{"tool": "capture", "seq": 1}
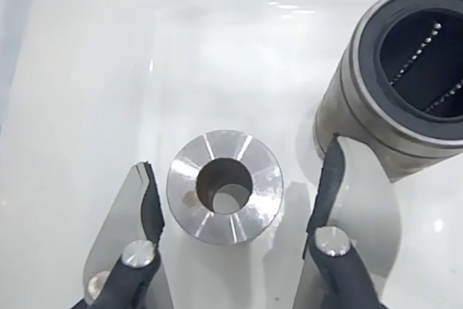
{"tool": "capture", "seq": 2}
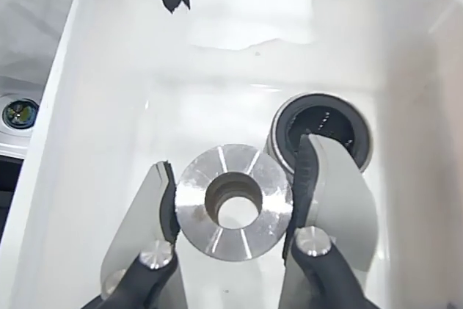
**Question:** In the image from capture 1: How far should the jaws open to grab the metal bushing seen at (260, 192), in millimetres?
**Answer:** 38

